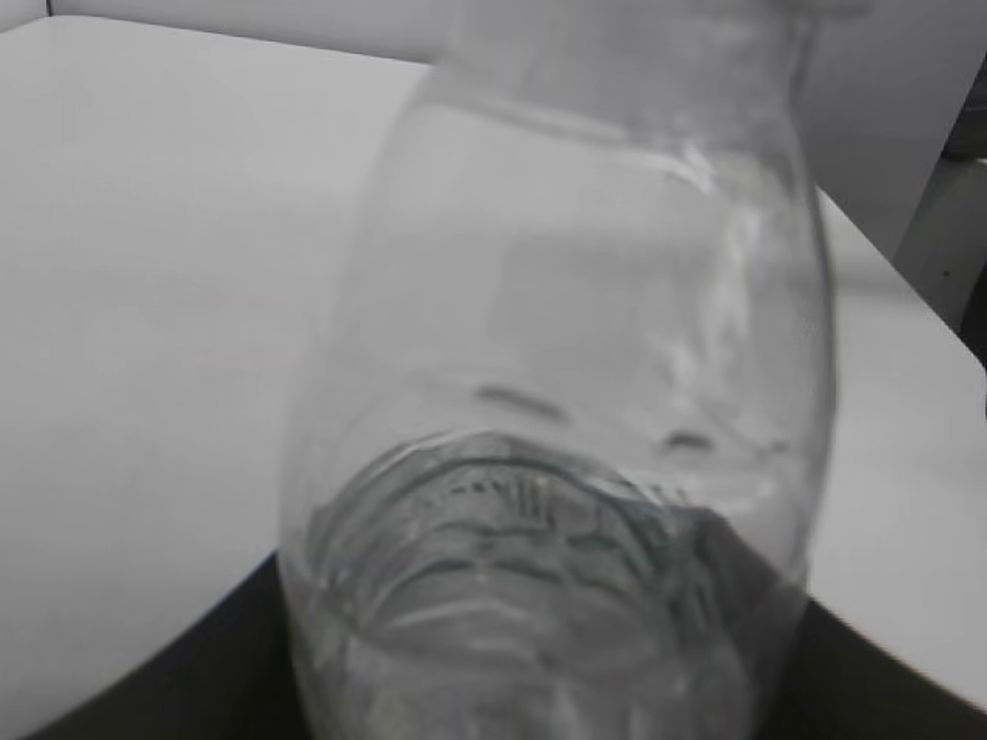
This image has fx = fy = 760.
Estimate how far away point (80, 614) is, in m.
0.17
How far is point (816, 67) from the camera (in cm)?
60.9
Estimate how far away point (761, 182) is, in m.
0.48
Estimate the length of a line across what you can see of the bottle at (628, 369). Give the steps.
Real size ≈ 20.5 cm
Edge pixels: (308, 366), (834, 372)
Apparent size = √((834 − 308)² + (372 − 366)²) = 526 px
